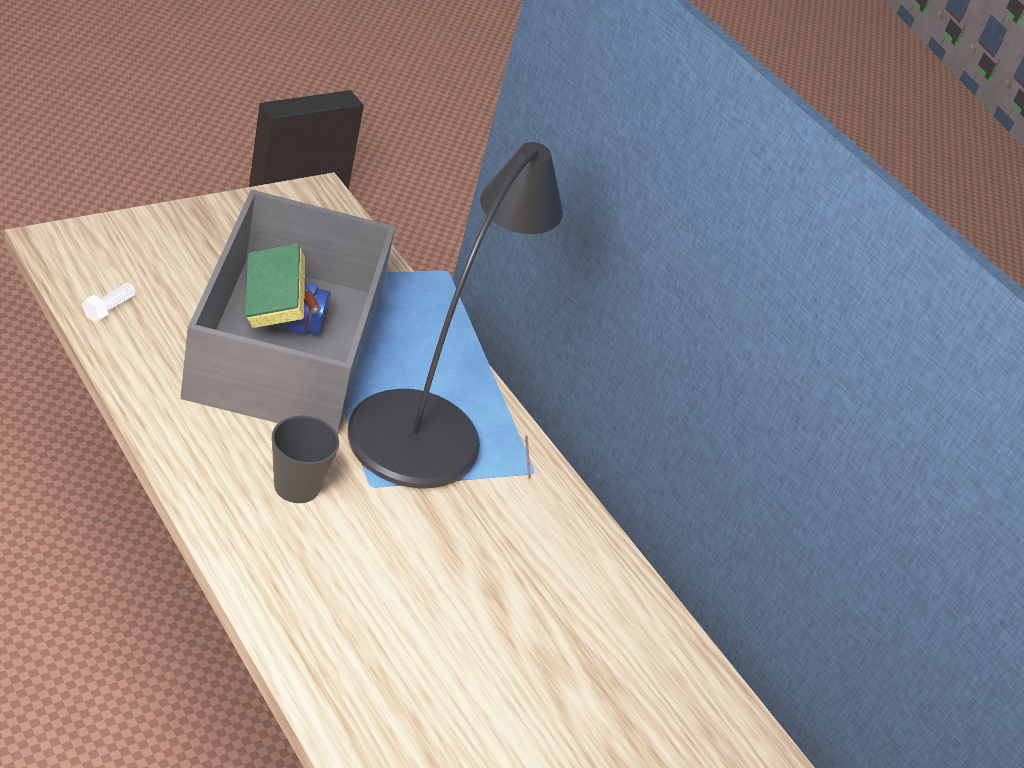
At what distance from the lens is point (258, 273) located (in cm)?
190.9

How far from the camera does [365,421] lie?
1.869 m

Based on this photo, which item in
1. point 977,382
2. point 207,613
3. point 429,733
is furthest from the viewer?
point 207,613

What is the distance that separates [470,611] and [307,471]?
24.8 cm

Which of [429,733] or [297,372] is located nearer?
[429,733]

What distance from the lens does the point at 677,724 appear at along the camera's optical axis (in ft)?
5.432

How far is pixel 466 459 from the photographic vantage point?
1.860 meters

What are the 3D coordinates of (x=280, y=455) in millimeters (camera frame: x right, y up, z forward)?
(-267, -82, 1712)

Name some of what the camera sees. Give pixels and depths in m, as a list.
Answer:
- battery (311, 300): 1.913 m
- cup (305, 448): 1.788 m

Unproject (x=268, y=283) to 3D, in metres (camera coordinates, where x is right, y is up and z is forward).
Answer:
(-0.311, 0.128, 1.895)

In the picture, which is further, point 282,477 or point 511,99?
point 511,99

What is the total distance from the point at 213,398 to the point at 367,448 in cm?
20.2

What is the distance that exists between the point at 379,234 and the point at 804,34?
320.2cm

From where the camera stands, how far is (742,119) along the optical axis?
1.932 metres

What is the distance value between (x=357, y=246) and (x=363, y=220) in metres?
0.043

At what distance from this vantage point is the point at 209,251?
2074mm

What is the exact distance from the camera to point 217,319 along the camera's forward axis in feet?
6.370

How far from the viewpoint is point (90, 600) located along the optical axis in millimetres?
2609
